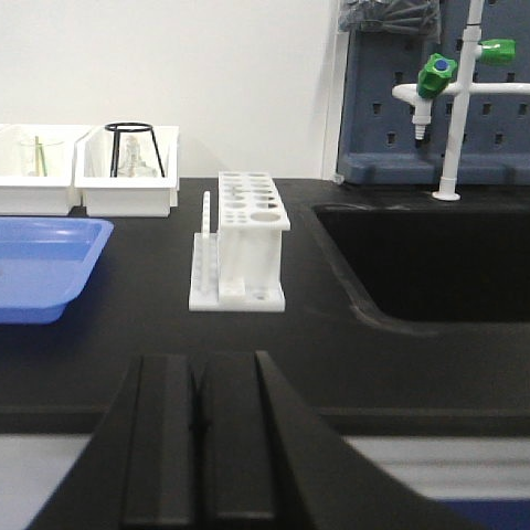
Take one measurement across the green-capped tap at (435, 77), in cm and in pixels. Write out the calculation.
Real span ≈ 3.8 cm
Endpoints: (421, 70), (448, 84)
Span in the image = √((448 − 421)² + (84 − 70)²) = 30 px
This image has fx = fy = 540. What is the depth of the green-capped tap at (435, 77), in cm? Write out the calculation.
Depth = focal length × real span ÷ span in the image = 540 × 3.8 ÷ 30 = 68.4 cm
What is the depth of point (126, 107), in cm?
107.0
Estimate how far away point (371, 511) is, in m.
0.067
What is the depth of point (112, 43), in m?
1.031
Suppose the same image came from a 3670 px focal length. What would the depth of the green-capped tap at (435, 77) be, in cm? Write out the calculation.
Depth = focal length × real span ÷ span in the image = 3670 × 3.8 ÷ 30 = 464.9 cm
